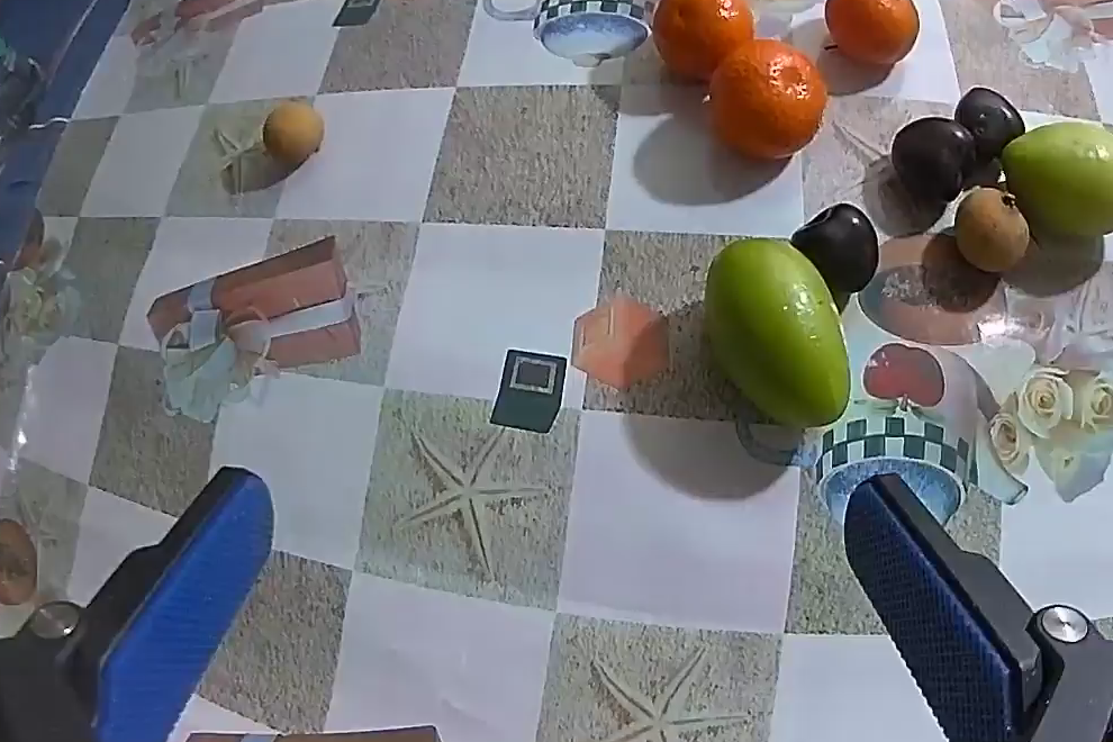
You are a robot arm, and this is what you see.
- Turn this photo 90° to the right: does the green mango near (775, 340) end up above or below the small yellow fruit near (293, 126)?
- Below
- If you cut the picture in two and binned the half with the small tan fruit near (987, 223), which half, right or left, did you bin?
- Right
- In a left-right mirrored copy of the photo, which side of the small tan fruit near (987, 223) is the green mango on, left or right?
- Right
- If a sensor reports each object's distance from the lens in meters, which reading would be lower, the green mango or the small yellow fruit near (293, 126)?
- The green mango
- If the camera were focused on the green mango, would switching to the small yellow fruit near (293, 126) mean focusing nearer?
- No
